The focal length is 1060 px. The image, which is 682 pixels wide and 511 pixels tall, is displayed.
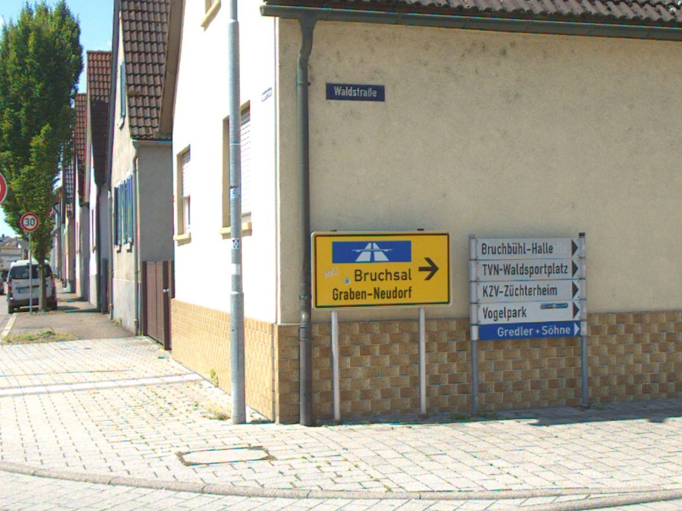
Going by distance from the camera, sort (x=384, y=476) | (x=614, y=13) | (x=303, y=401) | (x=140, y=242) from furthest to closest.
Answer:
1. (x=140, y=242)
2. (x=614, y=13)
3. (x=303, y=401)
4. (x=384, y=476)

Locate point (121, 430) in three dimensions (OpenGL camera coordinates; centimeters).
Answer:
(-208, -158, -1014)

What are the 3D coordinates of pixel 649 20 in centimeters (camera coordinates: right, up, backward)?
(322, 234, -1102)

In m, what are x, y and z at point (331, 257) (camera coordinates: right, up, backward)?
(-0.09, -0.01, -10.03)

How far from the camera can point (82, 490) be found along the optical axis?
768 cm

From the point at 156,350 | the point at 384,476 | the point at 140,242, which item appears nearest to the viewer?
the point at 384,476

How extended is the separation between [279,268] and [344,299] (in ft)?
2.32

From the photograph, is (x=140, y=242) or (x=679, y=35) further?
(x=140, y=242)

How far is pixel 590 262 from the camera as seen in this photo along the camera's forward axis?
437 inches

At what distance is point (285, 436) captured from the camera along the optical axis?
9417mm

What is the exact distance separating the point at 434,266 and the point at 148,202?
14056mm

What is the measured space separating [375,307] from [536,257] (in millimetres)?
1771

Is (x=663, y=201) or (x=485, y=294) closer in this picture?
(x=485, y=294)

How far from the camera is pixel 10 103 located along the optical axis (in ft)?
117

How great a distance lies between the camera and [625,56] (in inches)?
444

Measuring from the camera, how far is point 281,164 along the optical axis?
33.4 ft

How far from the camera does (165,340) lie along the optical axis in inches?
764

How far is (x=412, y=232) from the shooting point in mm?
10244

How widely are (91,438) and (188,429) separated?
86 centimetres

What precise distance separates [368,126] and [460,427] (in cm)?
290

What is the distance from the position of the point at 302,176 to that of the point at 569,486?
398 centimetres

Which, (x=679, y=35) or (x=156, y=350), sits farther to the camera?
(x=156, y=350)

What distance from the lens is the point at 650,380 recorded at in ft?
36.9
